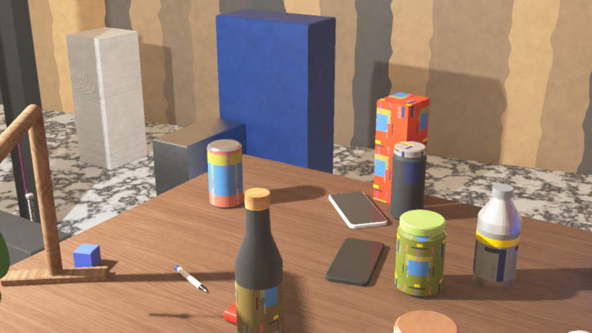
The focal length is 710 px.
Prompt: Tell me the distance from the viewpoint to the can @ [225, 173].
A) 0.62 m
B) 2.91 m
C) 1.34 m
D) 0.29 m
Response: C

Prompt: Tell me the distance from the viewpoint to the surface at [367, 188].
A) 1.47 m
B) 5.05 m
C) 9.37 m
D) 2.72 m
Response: A

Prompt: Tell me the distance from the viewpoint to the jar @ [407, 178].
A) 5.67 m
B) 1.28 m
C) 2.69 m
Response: B

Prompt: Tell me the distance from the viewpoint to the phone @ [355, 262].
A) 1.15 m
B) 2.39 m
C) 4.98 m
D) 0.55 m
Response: A

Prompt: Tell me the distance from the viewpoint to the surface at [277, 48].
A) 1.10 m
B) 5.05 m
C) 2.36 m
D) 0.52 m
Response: C

